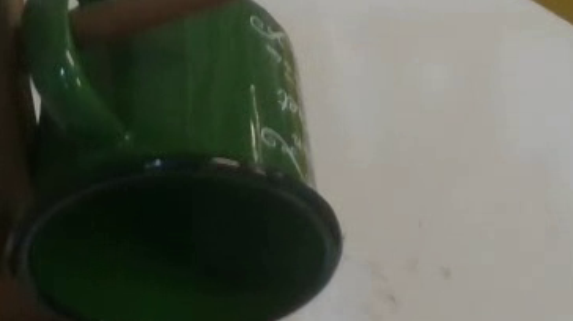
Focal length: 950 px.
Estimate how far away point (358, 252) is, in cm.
53.3
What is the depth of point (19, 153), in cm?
25.7
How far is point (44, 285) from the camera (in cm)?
26.9
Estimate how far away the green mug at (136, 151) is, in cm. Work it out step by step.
Real size: about 7.4 cm
Opposite edges: (34, 148), (310, 158)
Size in the image = sqrt((310 - 34)^2 + (158 - 148)^2) = 276 px
Distance = focal length * real size / size in the image = 950 * 7.4 / 276 = 25.5 cm
